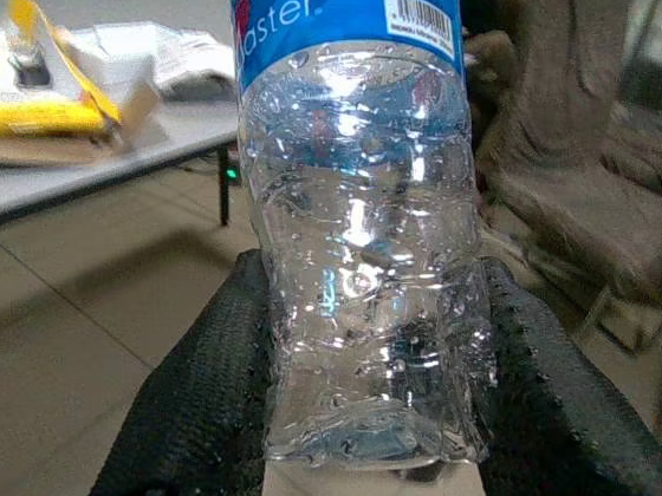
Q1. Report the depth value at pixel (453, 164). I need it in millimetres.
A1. Approx. 89 mm

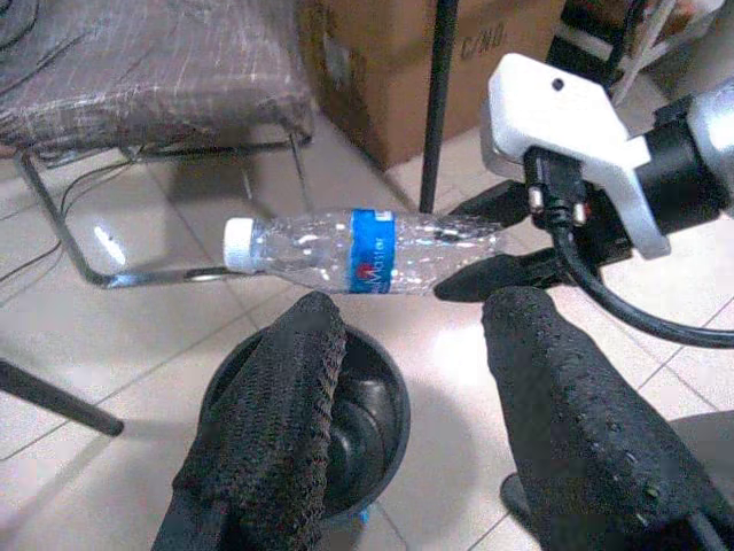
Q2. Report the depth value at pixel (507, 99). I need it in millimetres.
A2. Approx. 162 mm

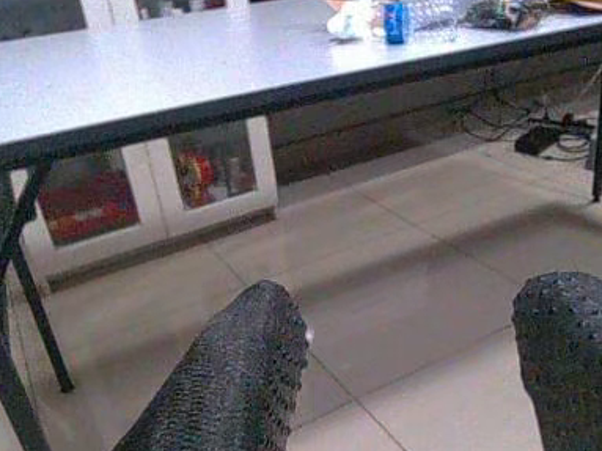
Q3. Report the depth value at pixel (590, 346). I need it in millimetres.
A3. Approx. 75 mm

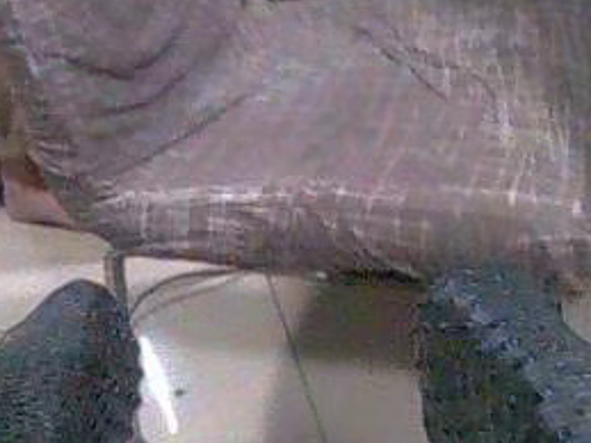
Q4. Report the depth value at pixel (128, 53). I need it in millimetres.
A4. Approx. 828 mm

